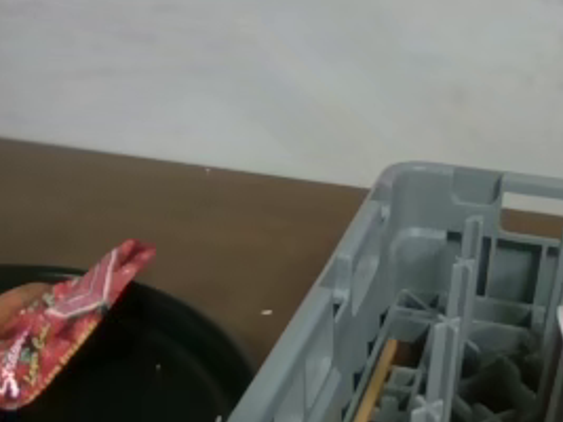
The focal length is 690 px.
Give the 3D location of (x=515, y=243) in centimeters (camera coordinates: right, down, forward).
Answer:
(14.8, 2.0, 41.5)

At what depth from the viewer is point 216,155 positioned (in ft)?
2.27

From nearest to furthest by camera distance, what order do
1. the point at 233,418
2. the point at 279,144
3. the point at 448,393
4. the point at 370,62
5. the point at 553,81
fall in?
the point at 233,418 → the point at 448,393 → the point at 553,81 → the point at 370,62 → the point at 279,144

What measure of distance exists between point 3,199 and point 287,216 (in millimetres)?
245

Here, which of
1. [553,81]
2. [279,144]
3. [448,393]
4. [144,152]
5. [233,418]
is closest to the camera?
[233,418]

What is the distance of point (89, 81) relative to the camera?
71.0 cm

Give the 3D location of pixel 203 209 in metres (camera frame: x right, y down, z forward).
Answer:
(-0.064, 0.000, 0.610)

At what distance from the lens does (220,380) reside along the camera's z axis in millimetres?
382

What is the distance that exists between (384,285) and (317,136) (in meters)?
0.28

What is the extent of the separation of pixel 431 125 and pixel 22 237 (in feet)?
1.14

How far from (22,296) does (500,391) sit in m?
0.29

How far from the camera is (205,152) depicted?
0.70 meters

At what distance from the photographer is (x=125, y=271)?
0.42 metres

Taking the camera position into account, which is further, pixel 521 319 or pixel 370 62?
pixel 370 62

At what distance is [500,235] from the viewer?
0.41 meters

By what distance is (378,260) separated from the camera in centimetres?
36.9

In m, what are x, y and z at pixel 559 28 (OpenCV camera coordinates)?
(0.226, -0.148, 0.538)

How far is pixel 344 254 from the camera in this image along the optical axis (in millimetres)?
314

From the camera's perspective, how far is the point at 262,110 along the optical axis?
2.158 ft

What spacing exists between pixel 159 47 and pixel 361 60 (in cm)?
19.3

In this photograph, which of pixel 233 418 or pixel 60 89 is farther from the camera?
pixel 60 89

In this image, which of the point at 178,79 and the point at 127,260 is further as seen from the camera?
the point at 178,79

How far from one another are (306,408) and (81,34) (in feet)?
1.73
